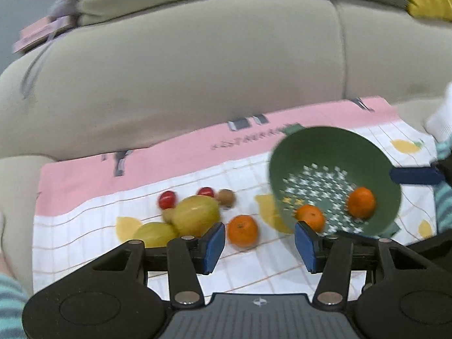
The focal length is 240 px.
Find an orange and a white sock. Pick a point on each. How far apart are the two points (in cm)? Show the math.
Orange: at (243, 230), depth ≈ 31.1 cm
White sock: at (445, 111), depth ≈ 49.4 cm
Difference in the image plane ≈ 56.7 cm
Depth difference = 49.4 − 31.1 = 18.3 cm
Total distance = √(difference in the image plane² + depth difference²) = √(56.7² + 18.3²) = 59.6 cm
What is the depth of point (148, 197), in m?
0.383
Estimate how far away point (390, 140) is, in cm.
49.4
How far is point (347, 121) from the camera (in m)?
0.516
